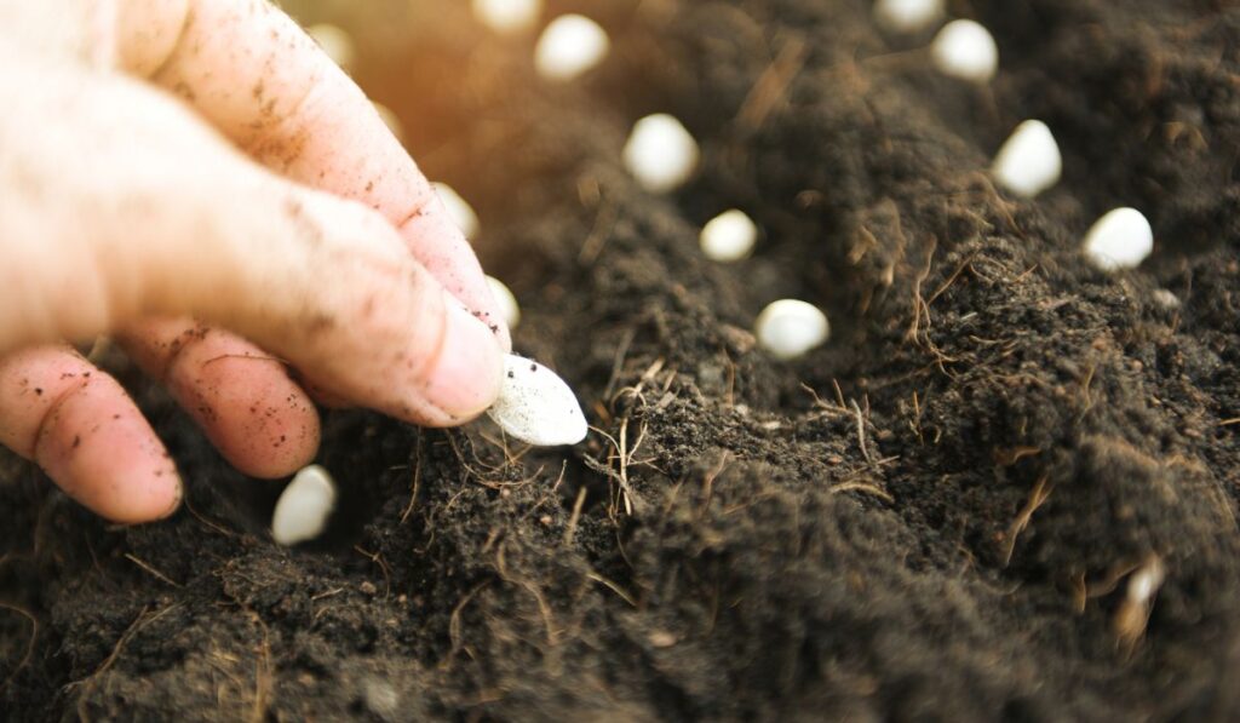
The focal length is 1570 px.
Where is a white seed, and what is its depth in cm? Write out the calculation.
Position in the image: (537, 406)
Edge pixels: (504, 374), (580, 441)
Apparent size = sqrt((580 - 504)^2 + (441 - 374)^2) = 101 px
Physical size ≈ 1.3 cm
Depth = focal length * physical size / apparent size = 1570 * 1.3 / 101 = 20.2 cm
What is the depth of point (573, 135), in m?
0.26
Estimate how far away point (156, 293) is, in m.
0.16
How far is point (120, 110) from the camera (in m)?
0.16
